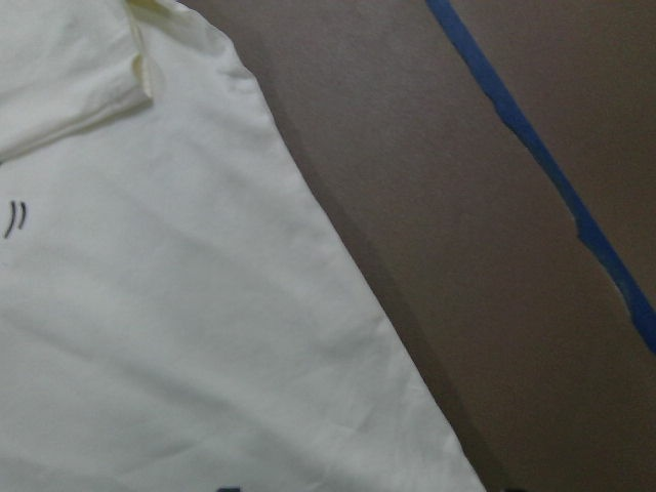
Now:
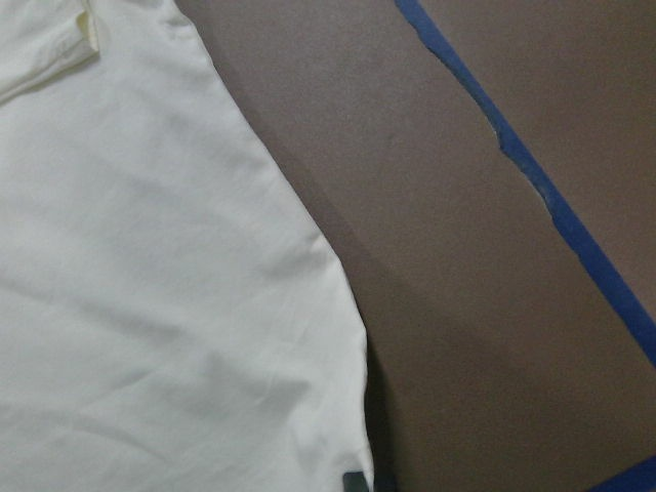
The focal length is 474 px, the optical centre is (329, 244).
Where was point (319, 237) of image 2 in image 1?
[384, 320]
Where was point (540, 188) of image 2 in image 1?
[620, 282]
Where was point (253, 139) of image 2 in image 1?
[314, 206]
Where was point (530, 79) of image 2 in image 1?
[611, 164]
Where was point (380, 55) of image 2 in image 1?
[451, 126]
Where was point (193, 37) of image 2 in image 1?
[254, 92]
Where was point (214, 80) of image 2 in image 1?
[276, 140]
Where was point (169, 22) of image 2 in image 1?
[229, 73]
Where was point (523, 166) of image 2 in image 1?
[602, 257]
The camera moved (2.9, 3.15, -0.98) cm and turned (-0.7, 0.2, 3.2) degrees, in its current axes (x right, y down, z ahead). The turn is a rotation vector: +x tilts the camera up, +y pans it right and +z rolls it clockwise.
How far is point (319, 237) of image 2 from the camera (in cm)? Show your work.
Same point in image 1: (384, 320)
Lens distortion: small
With the camera's turn undone = (384, 320) rotated by (0.7, -0.2, -3.2) degrees = (386, 311)
Parallax in y = 311 - 237 = 74 px
Pixels from centre = 311 - 244 = 67 px
Depth = (focal length × move down - pixels from centre × move ahead) / parallax = (474 × 3.15 - 67 × (-0.98)) / 74 = (1493.1 - (-65.66)) / 74 = 1558.76 / 74 = 21.1 cm
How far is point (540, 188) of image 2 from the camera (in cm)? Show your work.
Same point in image 1: (620, 282)
Lens distortion: small
With the camera's turn undone = (620, 282) rotated by (0.7, -0.2, -3.2) degrees = (619, 260)
Parallax in x = 619 - 540 = 79 px
Pixels from centre = 619 - 329 = 290 px
Depth = (focal length × move right - pixels from centre × move ahead) / parallax = (474 × 2.9 - 290 × (-0.98)) / 79 = (1374.6 - (-284.2)) / 79 = 1658.8 / 79 = 21.0 cm
